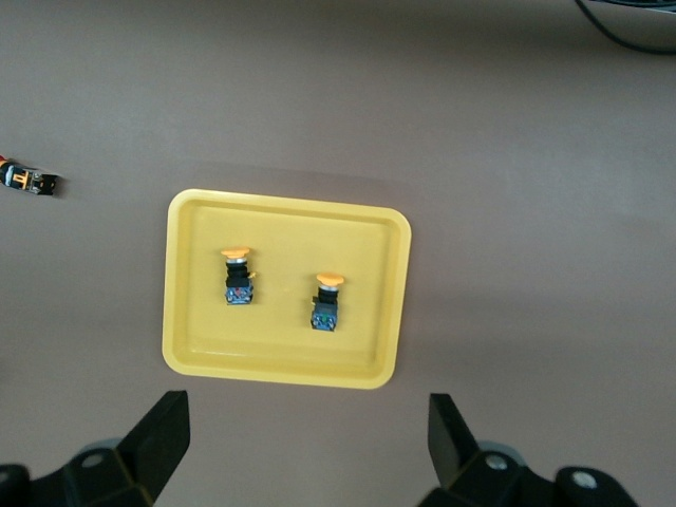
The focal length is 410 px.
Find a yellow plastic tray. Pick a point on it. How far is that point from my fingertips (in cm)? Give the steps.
Where the fingertips would meet: pixel (313, 403), depth: about 16.4 cm
Yellow plastic tray: pixel (261, 340), depth: about 60.7 cm
Ahead = object depth - fingertip depth = 60.7 - 16.4 = 44.3 cm
Right of the fingertips: about -10.7 cm
Down from the fingertips: about 6.7 cm
Distance = sqrt(ahead^2 + right^2 + down^2) = sqrt(44.3^2 + (-10.7)^2 + 6.7^2) = 46.1 cm
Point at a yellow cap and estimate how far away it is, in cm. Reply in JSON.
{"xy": [327, 279], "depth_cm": 57.9}
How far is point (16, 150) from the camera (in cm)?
55.8
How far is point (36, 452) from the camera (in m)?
0.61
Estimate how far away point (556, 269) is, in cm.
60.7
